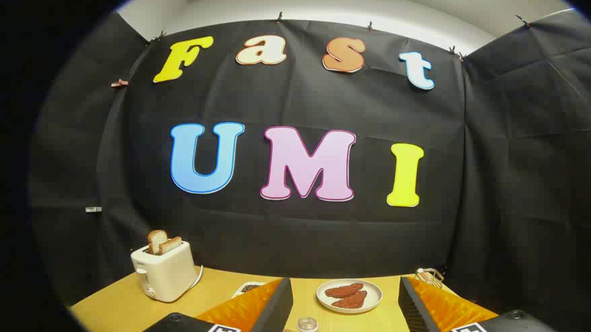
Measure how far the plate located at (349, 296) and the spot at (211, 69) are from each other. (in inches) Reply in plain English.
45.1 in
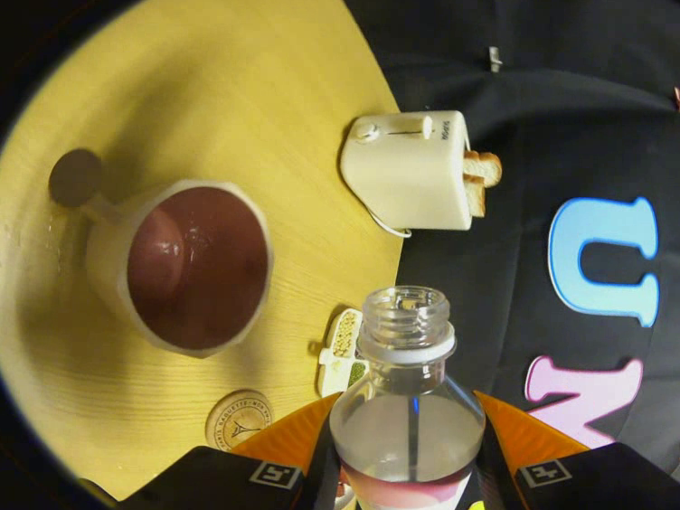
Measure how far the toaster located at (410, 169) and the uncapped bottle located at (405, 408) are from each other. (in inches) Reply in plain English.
12.3 in
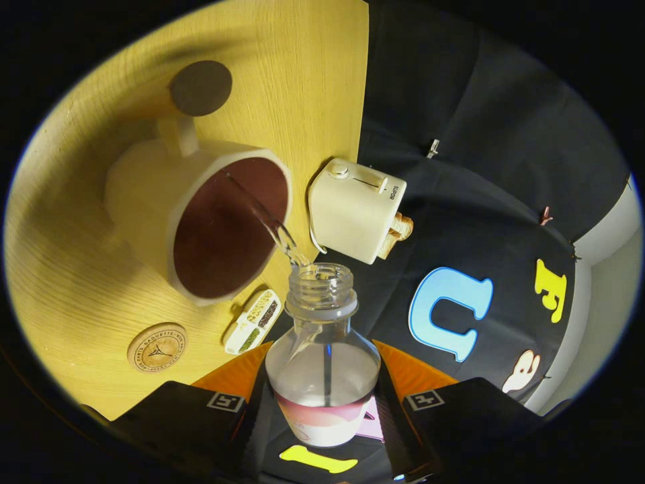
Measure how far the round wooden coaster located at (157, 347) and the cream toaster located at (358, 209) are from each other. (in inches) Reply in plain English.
14.3 in
